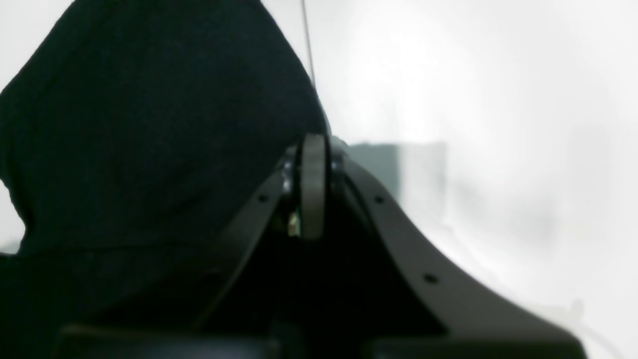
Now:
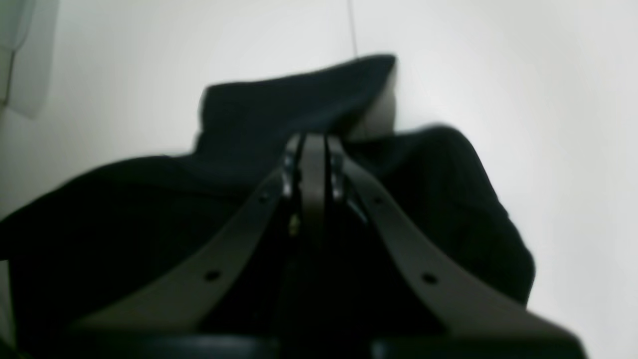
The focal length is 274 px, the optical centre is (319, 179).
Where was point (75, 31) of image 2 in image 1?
out of view
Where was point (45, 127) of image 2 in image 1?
out of view
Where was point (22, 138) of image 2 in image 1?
out of view
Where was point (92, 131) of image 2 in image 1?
out of view
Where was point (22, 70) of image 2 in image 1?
out of view
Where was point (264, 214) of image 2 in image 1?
on the gripper
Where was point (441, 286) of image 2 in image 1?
on the gripper
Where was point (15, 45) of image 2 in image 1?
out of view
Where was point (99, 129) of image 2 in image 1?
out of view
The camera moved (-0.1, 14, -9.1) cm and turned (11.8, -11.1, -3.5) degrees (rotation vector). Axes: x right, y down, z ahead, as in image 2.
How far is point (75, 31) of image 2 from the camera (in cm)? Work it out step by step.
Match in image 1: out of view, so can't triangulate
Depth by eye ≈ 37.6 cm
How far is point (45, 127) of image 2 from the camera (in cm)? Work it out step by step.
Match in image 1: out of view, so can't triangulate
Depth by eye ≈ 39.4 cm
